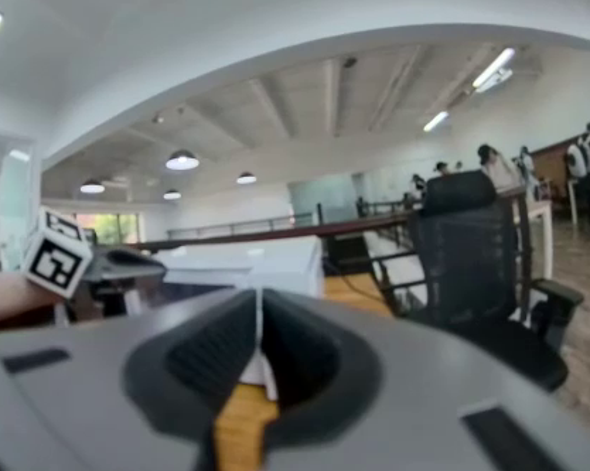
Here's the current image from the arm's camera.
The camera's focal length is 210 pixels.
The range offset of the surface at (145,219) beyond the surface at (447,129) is 0.93 metres.
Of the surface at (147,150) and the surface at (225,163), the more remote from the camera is the surface at (225,163).
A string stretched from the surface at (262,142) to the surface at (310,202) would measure 2.26 metres.
